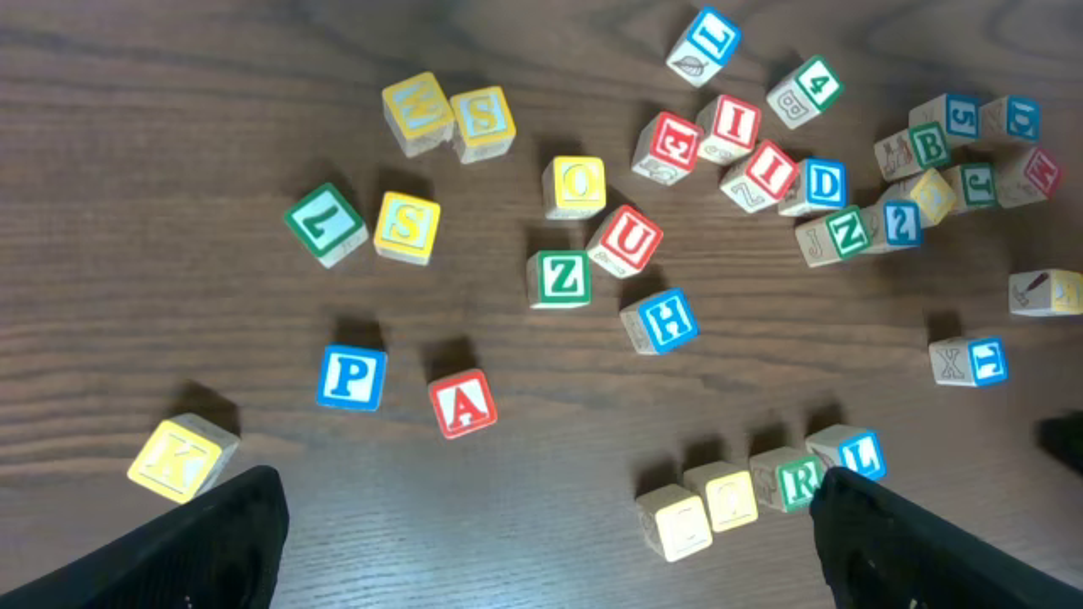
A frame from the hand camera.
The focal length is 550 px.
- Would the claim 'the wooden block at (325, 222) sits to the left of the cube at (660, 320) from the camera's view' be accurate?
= yes
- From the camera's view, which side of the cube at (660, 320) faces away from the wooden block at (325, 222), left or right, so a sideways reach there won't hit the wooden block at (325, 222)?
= right
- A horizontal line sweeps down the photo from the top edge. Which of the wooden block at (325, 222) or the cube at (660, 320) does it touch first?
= the wooden block
